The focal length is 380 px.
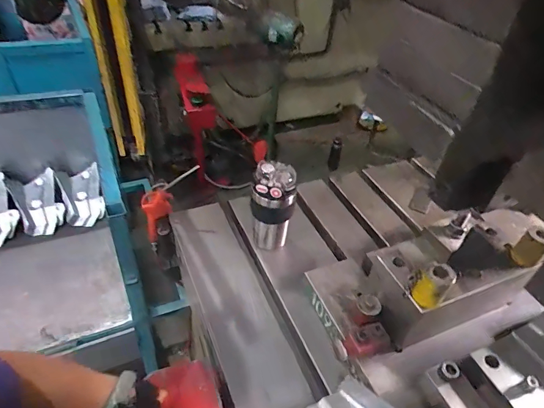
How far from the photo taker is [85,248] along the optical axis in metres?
1.133

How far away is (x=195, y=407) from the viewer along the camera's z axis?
445 millimetres

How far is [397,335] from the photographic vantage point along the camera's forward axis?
0.581 m

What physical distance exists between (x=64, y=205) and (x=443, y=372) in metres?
1.101

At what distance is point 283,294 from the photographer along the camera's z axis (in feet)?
2.272

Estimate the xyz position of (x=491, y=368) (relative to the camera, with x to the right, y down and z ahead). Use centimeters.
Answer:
(29.8, 22.4, 51.4)

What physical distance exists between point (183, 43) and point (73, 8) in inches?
18.60

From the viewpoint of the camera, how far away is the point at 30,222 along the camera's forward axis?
1.143 m

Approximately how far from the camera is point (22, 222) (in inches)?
44.41

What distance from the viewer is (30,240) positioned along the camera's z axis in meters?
1.121

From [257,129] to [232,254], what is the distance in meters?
1.779

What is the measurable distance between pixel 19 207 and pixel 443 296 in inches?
45.59

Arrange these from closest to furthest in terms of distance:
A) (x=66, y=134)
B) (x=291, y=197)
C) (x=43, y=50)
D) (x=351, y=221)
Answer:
(x=291, y=197) < (x=351, y=221) < (x=66, y=134) < (x=43, y=50)

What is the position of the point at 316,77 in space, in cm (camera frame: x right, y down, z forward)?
(26.2, -74.6, 223.6)

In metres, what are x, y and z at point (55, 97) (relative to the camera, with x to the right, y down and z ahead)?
(-0.595, -0.293, 1.039)

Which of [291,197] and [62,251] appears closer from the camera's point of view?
[291,197]

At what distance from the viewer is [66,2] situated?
1.576 m

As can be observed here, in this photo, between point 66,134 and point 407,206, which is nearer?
point 407,206

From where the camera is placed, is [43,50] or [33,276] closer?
[33,276]

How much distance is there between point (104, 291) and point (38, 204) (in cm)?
34.9

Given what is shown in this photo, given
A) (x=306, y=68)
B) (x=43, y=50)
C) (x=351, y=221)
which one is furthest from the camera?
(x=306, y=68)

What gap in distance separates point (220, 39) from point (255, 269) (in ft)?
4.675

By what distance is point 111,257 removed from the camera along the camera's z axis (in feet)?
3.724
